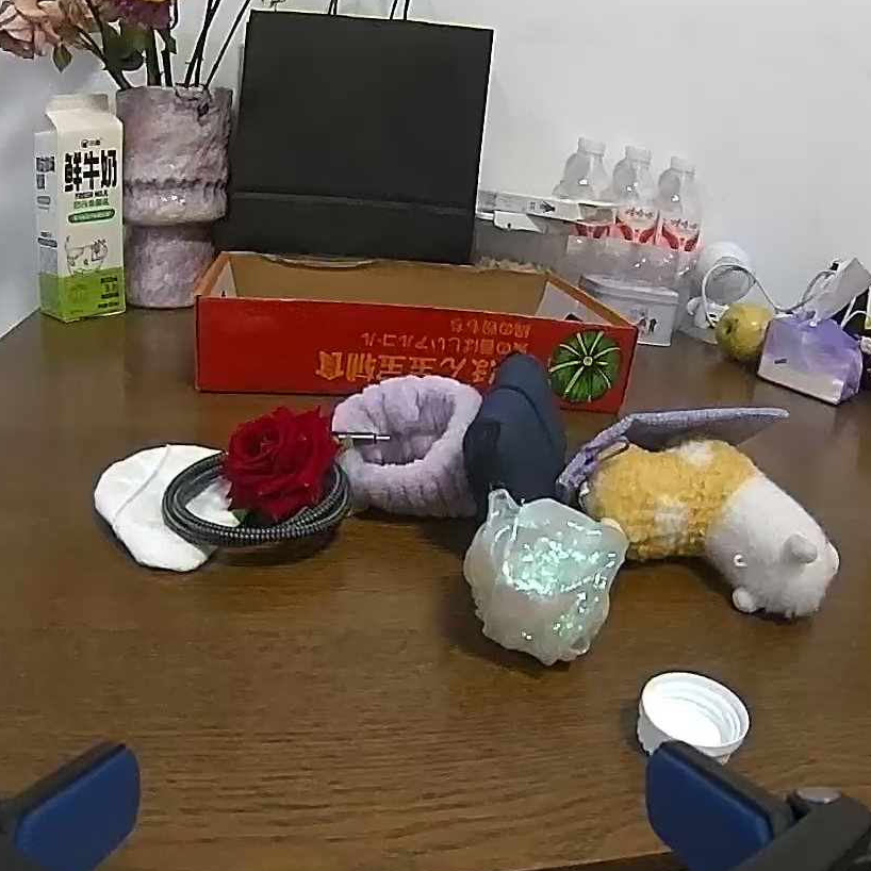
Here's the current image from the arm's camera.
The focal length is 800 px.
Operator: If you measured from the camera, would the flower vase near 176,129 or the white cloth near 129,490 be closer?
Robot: The white cloth.
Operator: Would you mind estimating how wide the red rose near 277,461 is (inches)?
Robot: 2.1 in.
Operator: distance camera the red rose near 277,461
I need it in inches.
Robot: 14.3 in.
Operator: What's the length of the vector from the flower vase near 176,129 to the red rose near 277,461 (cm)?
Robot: 53.4 cm.
